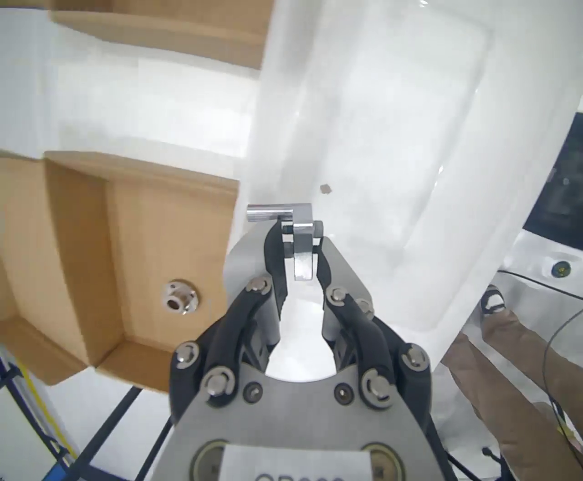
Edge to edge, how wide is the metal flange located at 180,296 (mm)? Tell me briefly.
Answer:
53 mm or so.
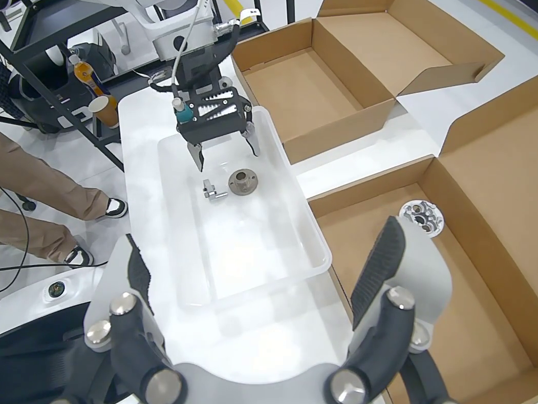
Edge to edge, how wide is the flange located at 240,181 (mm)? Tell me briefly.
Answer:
54 mm or so.
